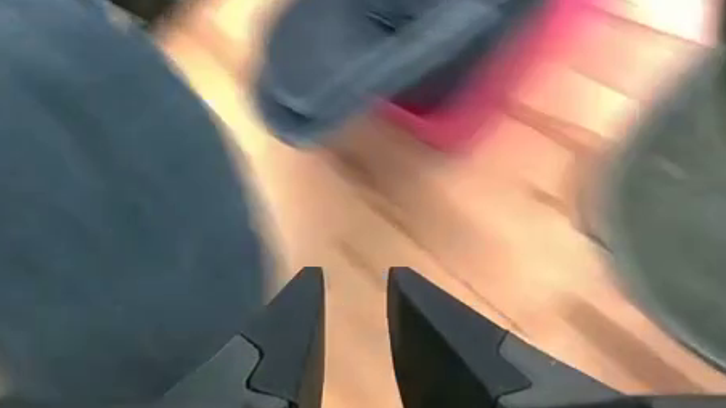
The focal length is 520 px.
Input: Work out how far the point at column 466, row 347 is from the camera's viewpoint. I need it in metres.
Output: 0.072 metres
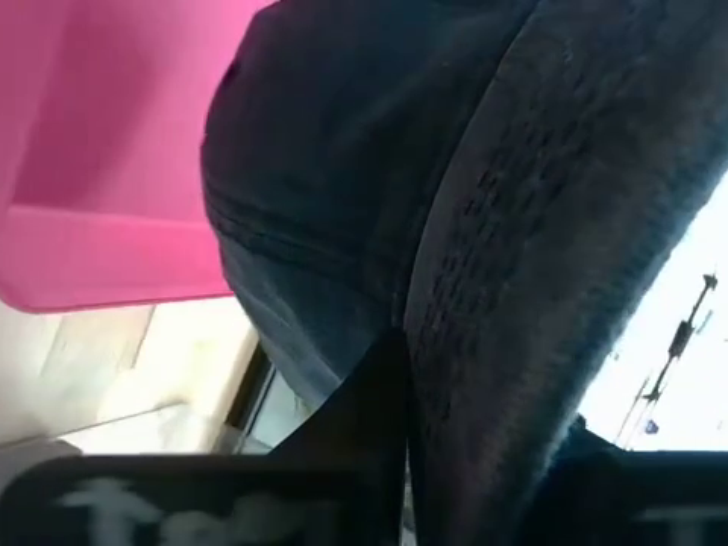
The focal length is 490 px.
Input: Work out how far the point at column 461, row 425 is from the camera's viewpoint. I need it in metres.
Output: 0.073 metres
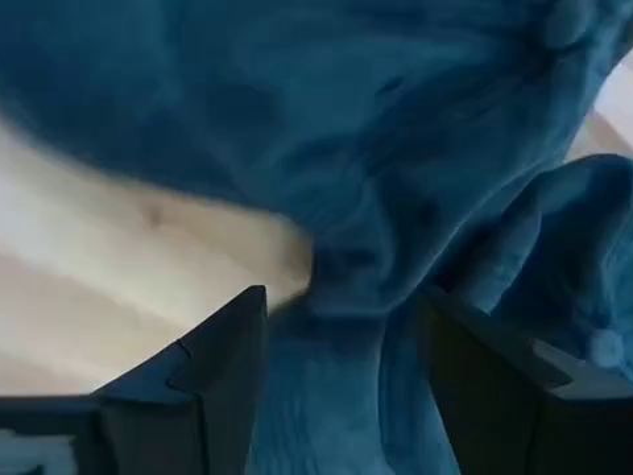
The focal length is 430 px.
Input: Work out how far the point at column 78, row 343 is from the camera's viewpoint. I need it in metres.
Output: 0.202 metres
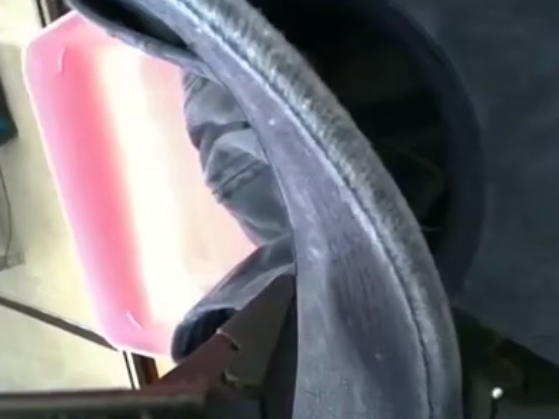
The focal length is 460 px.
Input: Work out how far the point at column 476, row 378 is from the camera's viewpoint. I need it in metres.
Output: 0.064 metres
